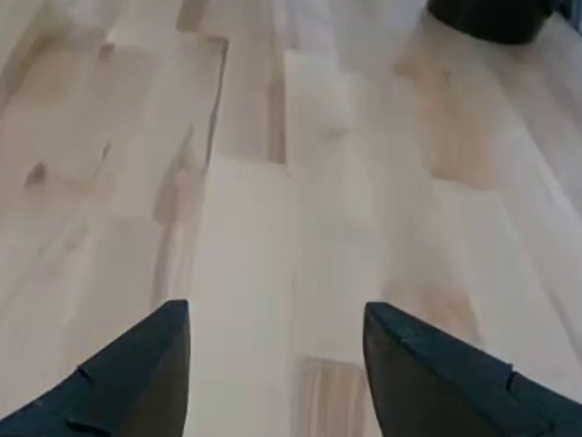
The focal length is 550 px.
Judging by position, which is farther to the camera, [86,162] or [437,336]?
[86,162]

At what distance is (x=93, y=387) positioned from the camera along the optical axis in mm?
67

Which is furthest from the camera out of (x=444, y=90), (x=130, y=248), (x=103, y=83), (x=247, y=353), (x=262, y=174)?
(x=444, y=90)

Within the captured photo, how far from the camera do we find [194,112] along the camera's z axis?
0.337 meters

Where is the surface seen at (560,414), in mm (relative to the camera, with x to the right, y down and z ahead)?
(32, 23, 68)

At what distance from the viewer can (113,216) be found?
25.4 centimetres

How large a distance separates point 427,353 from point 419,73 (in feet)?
1.310

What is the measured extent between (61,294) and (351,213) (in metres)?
0.154

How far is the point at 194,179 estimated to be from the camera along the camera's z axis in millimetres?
289

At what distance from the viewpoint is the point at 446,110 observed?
0.411m

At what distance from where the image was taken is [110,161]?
283 millimetres

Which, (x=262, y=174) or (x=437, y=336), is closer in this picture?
(x=437, y=336)

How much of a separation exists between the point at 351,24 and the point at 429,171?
21.4 cm

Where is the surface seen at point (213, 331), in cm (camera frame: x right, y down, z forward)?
(-3.2, 4.6, 22.0)

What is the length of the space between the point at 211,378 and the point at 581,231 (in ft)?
0.787

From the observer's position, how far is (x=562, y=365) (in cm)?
25.2

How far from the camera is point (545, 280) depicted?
29.2 centimetres

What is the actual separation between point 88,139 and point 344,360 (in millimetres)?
182

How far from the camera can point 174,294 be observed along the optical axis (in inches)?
9.02

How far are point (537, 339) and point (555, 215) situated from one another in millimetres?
108

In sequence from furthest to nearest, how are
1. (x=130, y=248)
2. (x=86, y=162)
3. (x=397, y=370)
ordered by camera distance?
1. (x=86, y=162)
2. (x=130, y=248)
3. (x=397, y=370)

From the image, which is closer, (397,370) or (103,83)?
(397,370)

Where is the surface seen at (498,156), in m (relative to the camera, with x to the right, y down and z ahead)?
(0.135, -0.041, 0.378)
